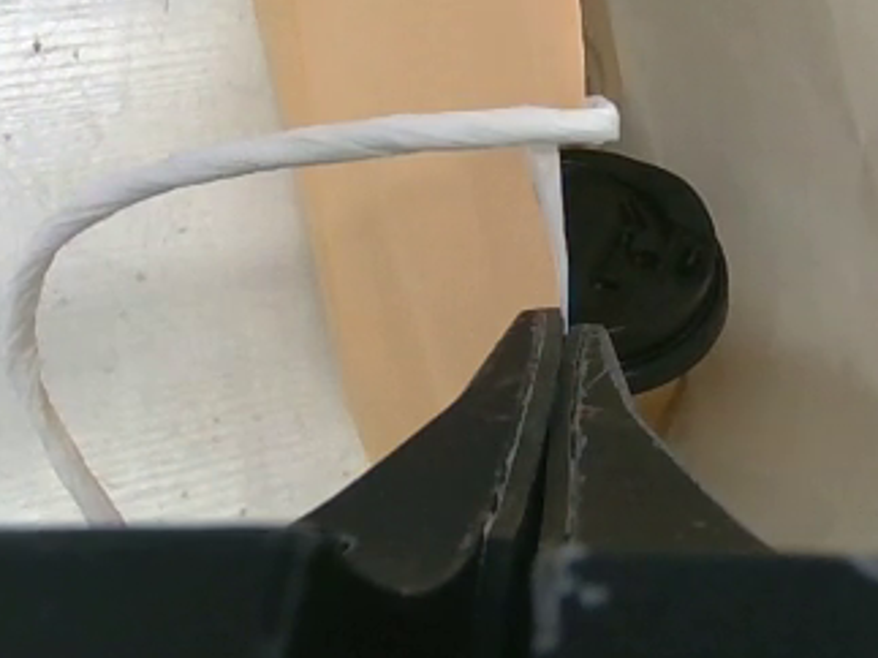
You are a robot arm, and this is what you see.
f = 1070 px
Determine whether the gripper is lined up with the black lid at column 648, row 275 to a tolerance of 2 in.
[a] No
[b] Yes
a
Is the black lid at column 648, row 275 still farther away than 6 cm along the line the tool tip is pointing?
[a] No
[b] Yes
b
